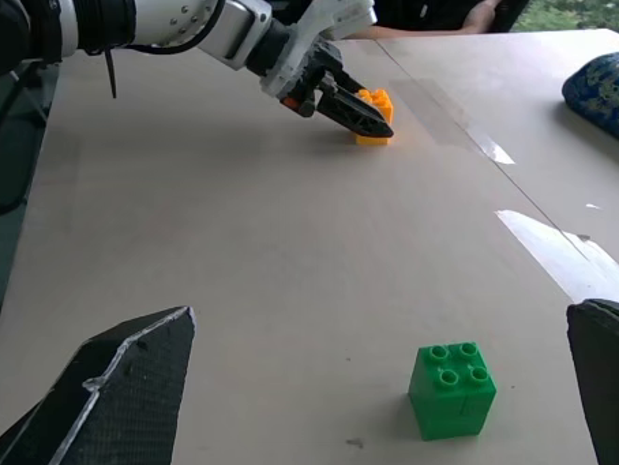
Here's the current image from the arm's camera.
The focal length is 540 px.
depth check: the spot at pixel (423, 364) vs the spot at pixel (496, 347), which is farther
spot at pixel (496, 347)
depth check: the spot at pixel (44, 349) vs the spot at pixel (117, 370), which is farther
spot at pixel (44, 349)
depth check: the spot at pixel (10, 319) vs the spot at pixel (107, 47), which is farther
spot at pixel (107, 47)
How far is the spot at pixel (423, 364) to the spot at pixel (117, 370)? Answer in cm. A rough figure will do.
21
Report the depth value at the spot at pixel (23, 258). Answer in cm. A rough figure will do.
36
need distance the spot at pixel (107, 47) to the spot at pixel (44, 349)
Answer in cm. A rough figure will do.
22
